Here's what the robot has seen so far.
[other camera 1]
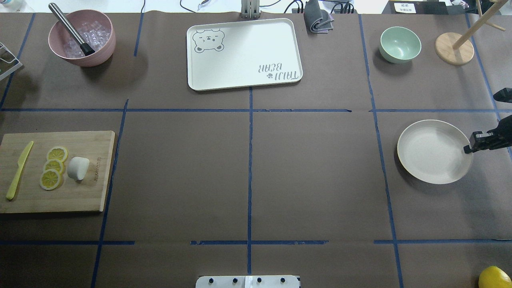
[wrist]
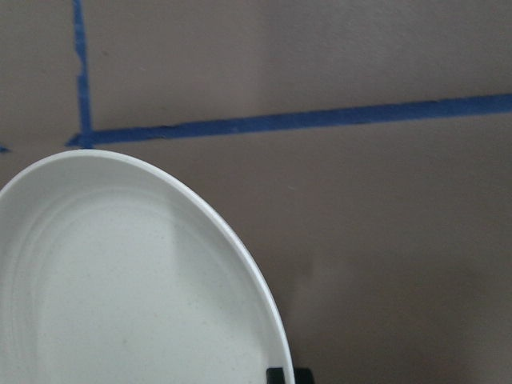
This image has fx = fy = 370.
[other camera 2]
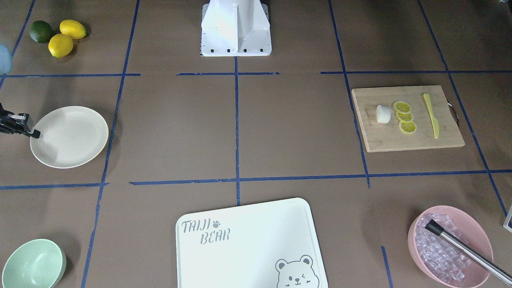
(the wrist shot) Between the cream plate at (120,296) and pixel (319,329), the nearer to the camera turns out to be the cream plate at (120,296).
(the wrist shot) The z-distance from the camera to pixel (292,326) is 237mm.
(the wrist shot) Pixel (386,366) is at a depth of 223mm.
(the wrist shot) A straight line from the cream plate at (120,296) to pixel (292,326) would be 108mm long.
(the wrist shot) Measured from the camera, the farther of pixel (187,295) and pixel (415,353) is pixel (415,353).
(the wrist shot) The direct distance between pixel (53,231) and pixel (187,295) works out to 86mm.
